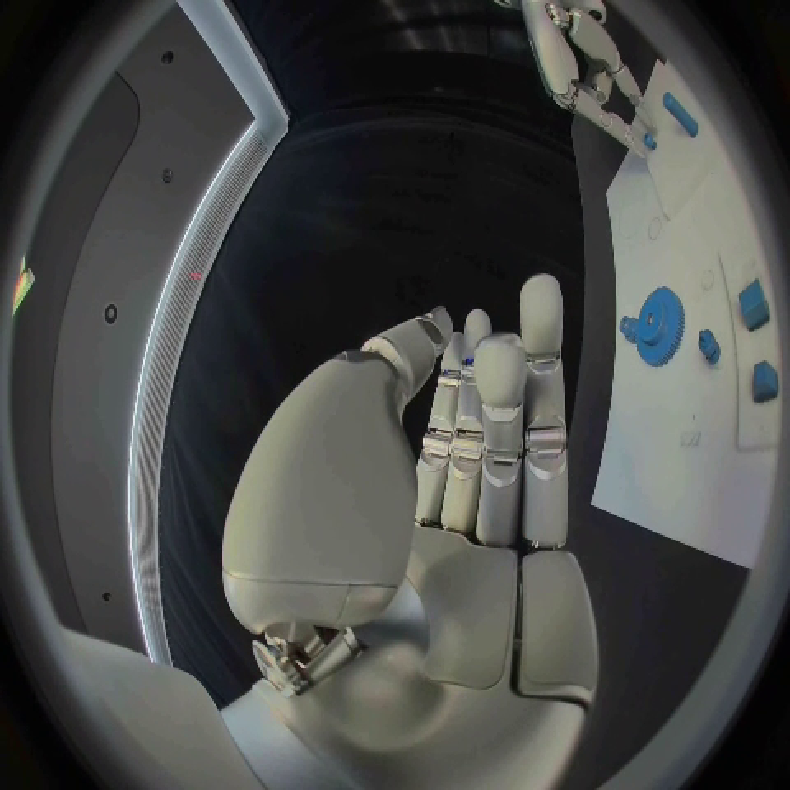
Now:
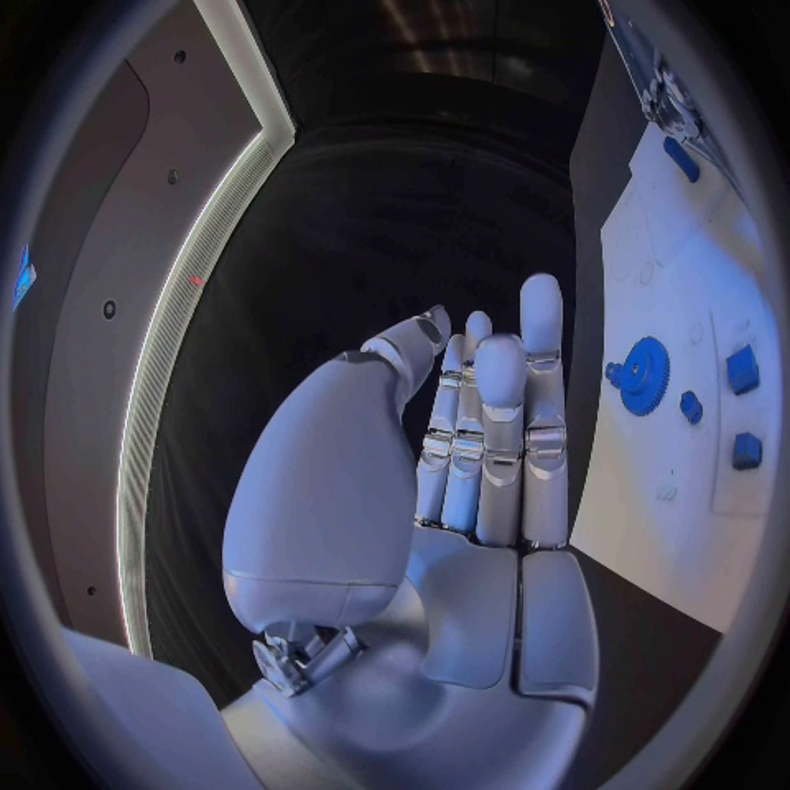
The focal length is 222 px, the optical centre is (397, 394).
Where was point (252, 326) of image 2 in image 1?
[256, 317]
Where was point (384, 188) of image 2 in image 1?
[382, 168]
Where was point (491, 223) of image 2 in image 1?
[493, 195]
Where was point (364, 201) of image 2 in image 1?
[363, 182]
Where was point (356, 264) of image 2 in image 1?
[358, 245]
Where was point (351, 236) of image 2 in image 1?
[352, 217]
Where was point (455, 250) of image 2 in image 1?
[458, 225]
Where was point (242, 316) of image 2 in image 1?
[245, 308]
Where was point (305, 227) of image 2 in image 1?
[304, 214]
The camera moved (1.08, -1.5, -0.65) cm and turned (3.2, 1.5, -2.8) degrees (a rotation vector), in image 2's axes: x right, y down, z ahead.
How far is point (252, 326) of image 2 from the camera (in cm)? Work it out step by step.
Same point in image 1: (256, 317)
Lens distortion: too large to triangulate
Estimated depth ≈ 83.6 cm
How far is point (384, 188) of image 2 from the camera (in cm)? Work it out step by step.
Same point in image 1: (382, 168)
Lens distortion: too large to triangulate
Estimated depth ≈ 81.6 cm
